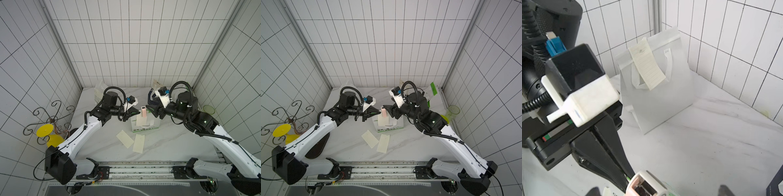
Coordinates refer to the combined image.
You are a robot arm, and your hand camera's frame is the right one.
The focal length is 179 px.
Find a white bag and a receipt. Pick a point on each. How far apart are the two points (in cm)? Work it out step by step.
White bag: at (654, 89), depth ≈ 55.7 cm
Receipt: at (647, 66), depth ≈ 53.3 cm
Difference across the image ≈ 6.8 cm
Depth difference = 55.7 - 53.3 = 2.4 cm
Straight-line distance = √(difference across the image² + depth difference²) = √(6.8² + 2.4²) = 7.2 cm
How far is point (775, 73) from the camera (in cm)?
54.1
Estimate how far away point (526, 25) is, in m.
0.128
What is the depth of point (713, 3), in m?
0.609
